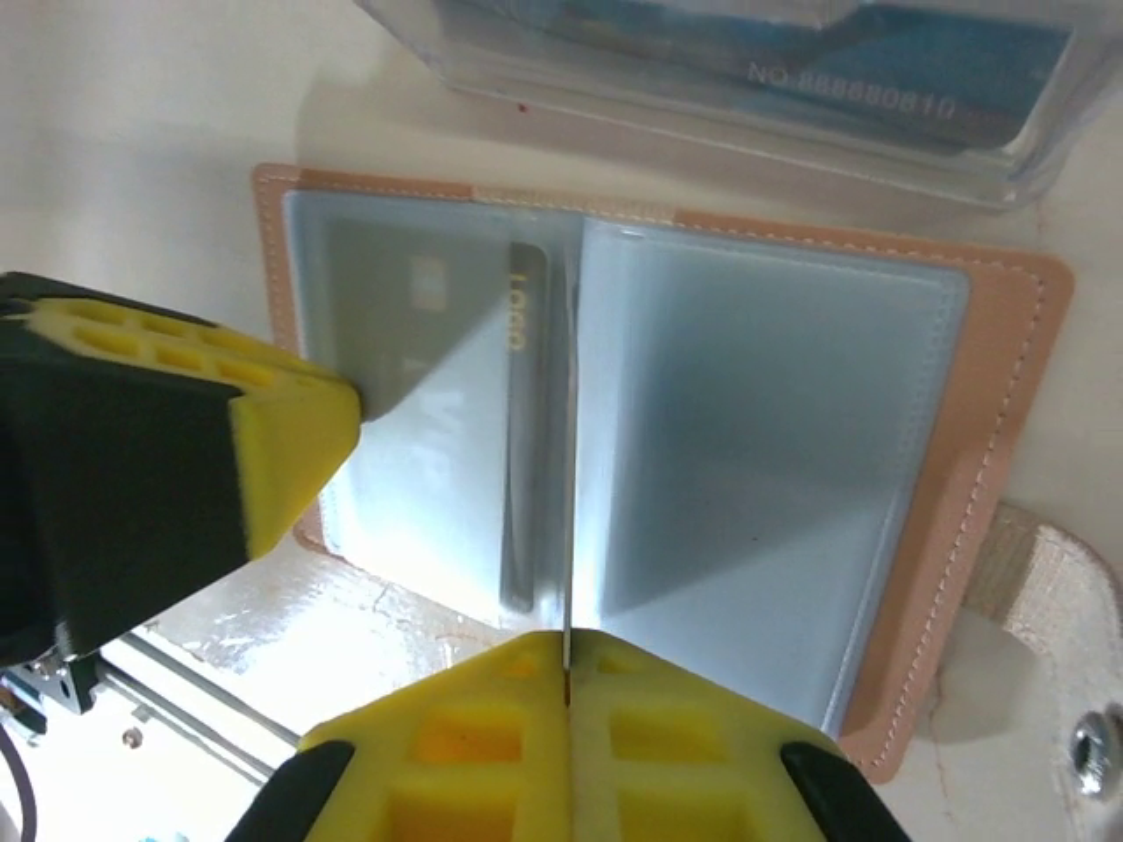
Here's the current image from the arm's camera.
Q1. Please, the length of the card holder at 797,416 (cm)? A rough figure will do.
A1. 16 cm

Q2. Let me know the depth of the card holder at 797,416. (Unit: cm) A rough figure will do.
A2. 11 cm

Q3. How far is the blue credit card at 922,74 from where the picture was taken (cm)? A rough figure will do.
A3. 10 cm

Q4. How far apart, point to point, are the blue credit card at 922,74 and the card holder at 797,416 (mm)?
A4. 53 mm

